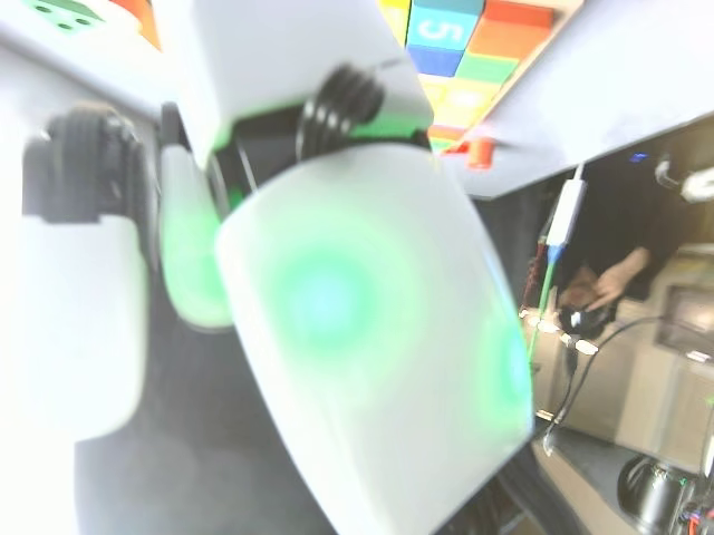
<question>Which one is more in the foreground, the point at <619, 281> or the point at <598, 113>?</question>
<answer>point at <598, 113></answer>
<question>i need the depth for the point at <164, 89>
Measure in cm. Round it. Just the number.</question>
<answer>36</answer>
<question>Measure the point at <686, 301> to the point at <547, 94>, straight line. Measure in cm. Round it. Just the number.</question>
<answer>228</answer>
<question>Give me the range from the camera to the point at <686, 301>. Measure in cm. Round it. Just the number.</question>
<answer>185</answer>
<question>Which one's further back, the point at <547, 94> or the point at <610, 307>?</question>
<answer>point at <610, 307></answer>
